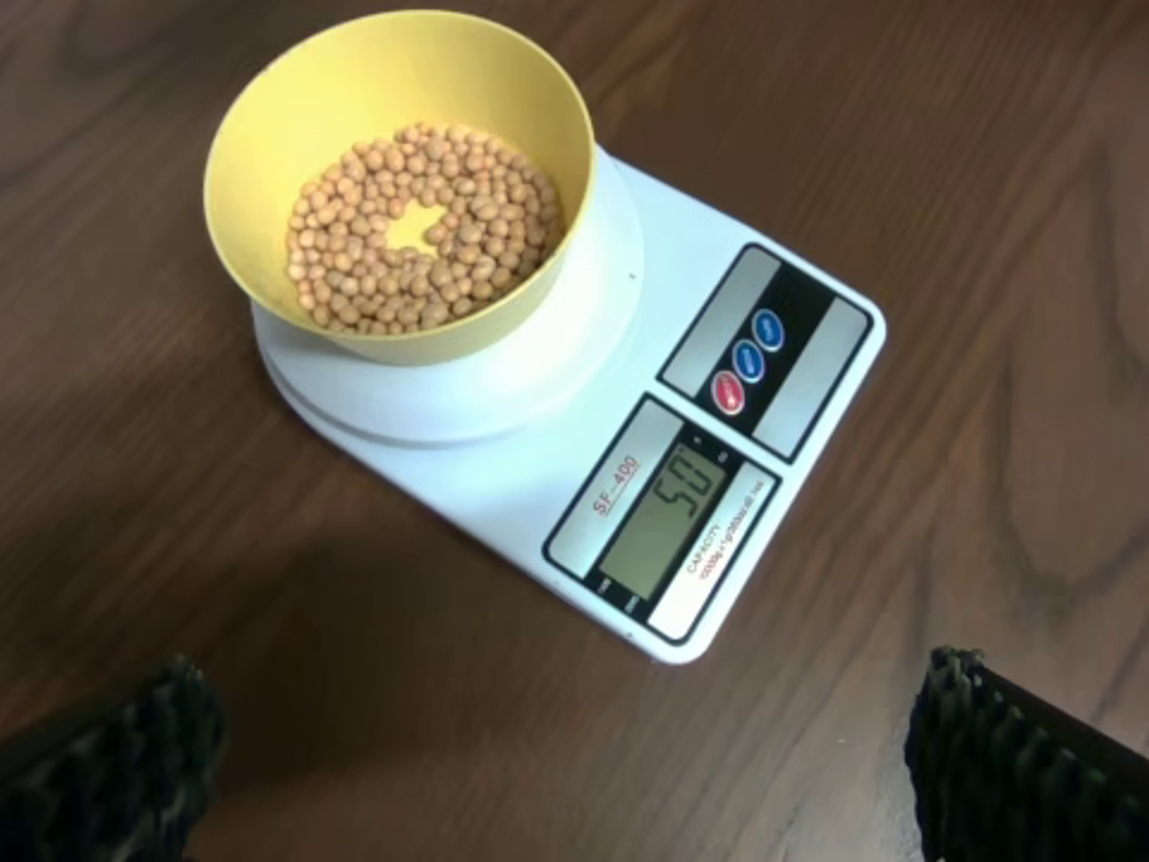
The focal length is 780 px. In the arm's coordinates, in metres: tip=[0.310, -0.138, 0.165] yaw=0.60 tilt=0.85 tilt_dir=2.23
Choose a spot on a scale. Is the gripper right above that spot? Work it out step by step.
Scale: pixel (609, 444)
Going straight down, the gripper lands at: (598, 733)
Error right in the image: about 0.004 m
Error up in the image: about 0.091 m
Image right, in the arm's axes = (cos(yaw), sin(yaw)) = (cos(0.60), sin(0.60)) = (0.825, 0.565)
Image up, in the arm's axes = (-sin(yaw), cos(yaw)) = (-0.565, 0.825)
Move = error right * image right + error up * image up = 0.004 * (0.825, 0.565) + 0.091 * (-0.565, 0.825) = (-0.048, 0.077) m
Goal = tip + move = (0.310, -0.138) + (-0.048, 0.077) = (0.262, -0.061) m
Length of the move = sqrt((-0.048)^2 + 0.077^2) = 0.091 m
Lined up (within 0.02 m)? 0.091 >= 0.02, so no
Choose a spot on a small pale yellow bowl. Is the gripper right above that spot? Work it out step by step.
Small pale yellow bowl: pixel (398, 70)
Going straight down, the gripper lands at: (598, 733)
Error right in the image: about -0.066 m
Error up in the image: about 0.209 m
Image right, in the arm's axes = (cos(yaw), sin(yaw)) = (cos(0.60), sin(0.60)) = (0.825, 0.565)
Image up, in the arm's axes = (-sin(yaw), cos(yaw)) = (-0.565, 0.825)
Move = error right * image right + error up * image up = -0.066 * (0.825, 0.565) + 0.209 * (-0.565, 0.825) = (-0.173, 0.135) m
Goal = tip + move = (0.310, -0.138) + (-0.173, 0.135) = (0.137, -0.003) m
Length of the move = sqrt((-0.173)^2 + 0.135^2) = 0.219 m
Lined up (within 0.02 m)? 0.219 >= 0.02, so no
